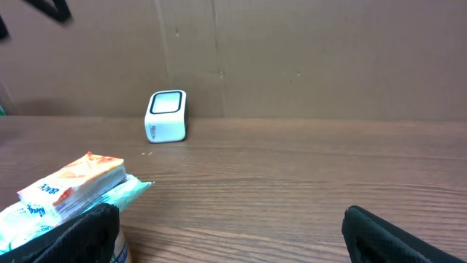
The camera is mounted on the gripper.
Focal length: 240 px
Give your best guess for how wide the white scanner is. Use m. 0.095 m
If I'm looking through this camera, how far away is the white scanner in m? 0.534 m
